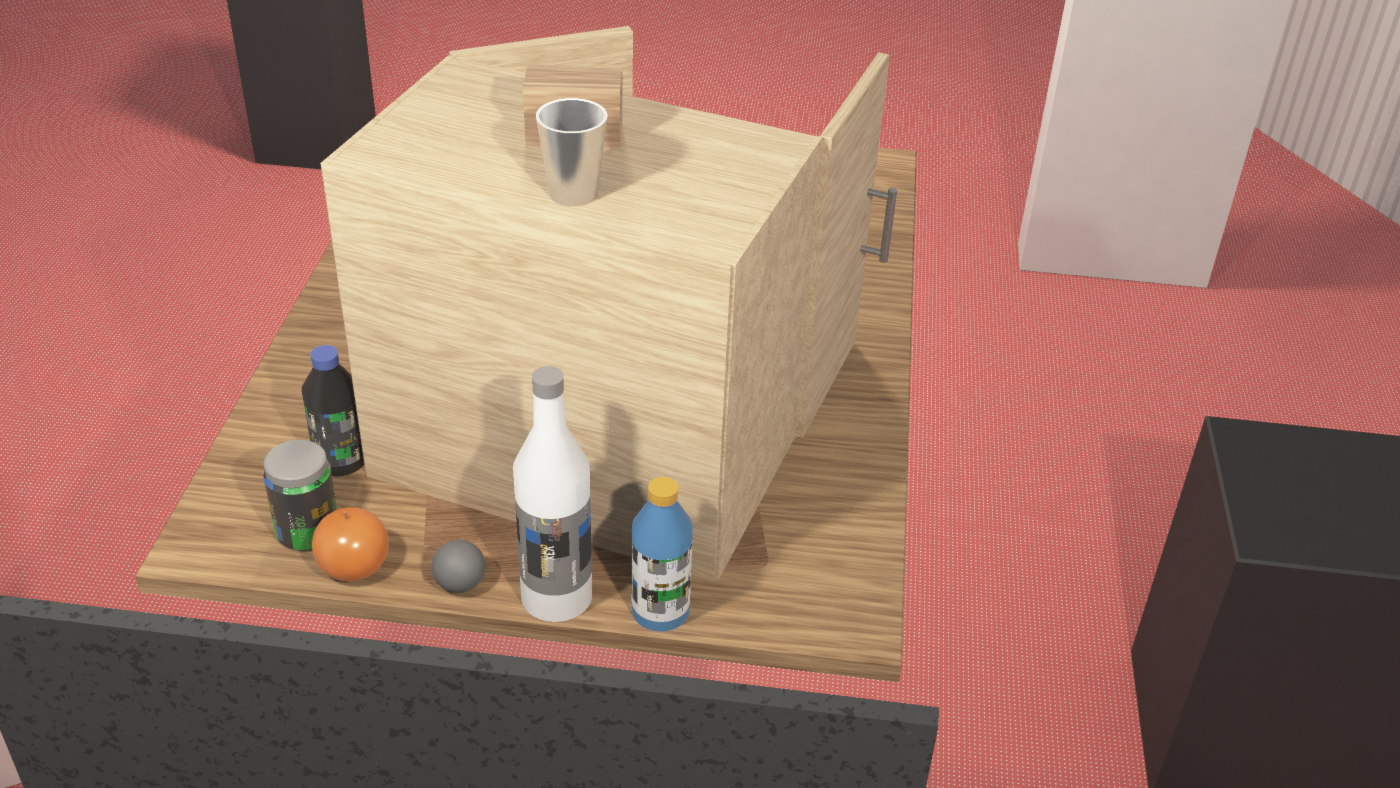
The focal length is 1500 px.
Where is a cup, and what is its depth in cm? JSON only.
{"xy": [572, 149], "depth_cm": 139.7}
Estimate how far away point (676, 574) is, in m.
1.530
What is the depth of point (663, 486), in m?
1.491
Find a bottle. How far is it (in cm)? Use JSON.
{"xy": [332, 411], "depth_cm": 168.9}
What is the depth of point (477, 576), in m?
1.587
